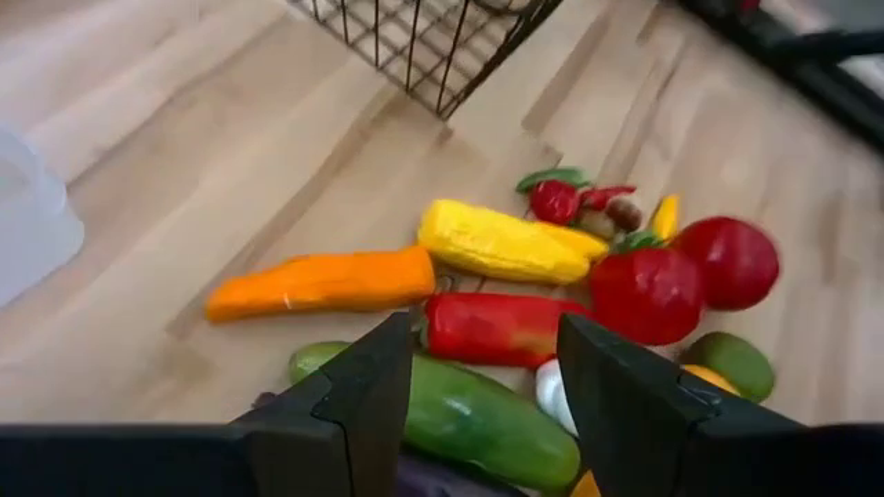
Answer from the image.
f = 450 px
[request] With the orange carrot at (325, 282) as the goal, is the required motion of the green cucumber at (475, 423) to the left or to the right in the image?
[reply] Left
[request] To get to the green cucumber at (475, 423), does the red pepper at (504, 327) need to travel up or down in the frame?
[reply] Down
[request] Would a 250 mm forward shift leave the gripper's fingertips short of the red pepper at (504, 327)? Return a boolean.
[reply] False
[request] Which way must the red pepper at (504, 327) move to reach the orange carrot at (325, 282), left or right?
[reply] Left
